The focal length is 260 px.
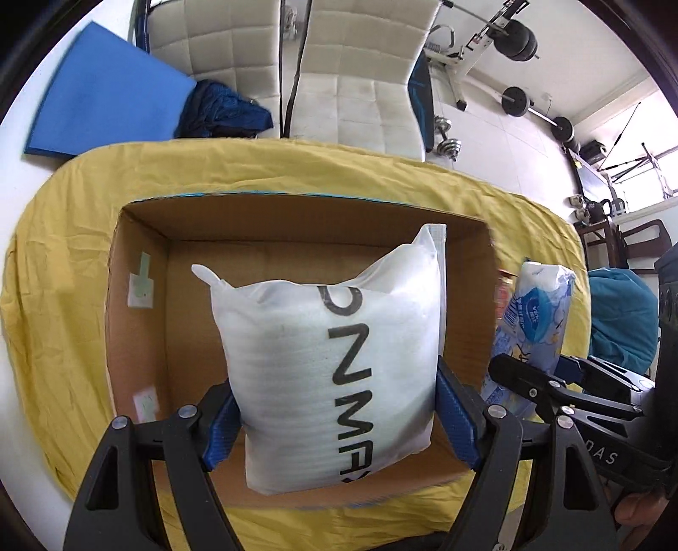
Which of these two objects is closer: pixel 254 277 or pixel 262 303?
pixel 262 303

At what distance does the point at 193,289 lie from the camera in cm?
23.2

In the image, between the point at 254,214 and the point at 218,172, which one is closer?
the point at 254,214

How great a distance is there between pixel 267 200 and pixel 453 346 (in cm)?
21.7

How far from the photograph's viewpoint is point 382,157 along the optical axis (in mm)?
305

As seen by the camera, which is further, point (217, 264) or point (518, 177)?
point (518, 177)

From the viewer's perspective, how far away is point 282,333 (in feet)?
0.240

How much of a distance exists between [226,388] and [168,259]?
0.200m

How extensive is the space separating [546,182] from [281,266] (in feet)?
6.939

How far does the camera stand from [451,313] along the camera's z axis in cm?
24.5

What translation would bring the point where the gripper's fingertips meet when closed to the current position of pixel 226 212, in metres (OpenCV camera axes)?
(-0.087, -0.092, 0.053)

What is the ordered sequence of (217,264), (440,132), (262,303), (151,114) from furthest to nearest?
(440,132)
(151,114)
(217,264)
(262,303)

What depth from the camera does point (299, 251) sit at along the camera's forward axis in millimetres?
256

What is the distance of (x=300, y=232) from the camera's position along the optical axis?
9.19 inches

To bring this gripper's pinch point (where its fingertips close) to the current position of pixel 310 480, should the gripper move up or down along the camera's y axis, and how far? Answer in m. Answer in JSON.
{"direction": "down", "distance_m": 0.043}

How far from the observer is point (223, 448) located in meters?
0.071

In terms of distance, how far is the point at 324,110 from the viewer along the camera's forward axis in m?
0.603

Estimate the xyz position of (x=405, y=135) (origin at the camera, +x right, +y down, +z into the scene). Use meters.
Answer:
(0.197, -0.433, 0.637)

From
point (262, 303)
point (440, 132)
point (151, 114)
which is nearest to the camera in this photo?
point (262, 303)

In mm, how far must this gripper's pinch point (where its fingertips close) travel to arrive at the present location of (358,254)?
154

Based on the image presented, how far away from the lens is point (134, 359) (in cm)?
16.5

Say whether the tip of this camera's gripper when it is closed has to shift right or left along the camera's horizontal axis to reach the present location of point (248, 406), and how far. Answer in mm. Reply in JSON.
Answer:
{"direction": "left", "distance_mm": 31}

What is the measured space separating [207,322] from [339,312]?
0.669 feet

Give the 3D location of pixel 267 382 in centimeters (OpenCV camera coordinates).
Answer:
(-2.2, 3.0, 7.6)

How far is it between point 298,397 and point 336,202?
14.0 centimetres

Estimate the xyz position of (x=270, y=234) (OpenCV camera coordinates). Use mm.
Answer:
(-62, -49, 234)

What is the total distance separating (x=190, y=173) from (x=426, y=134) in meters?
1.117
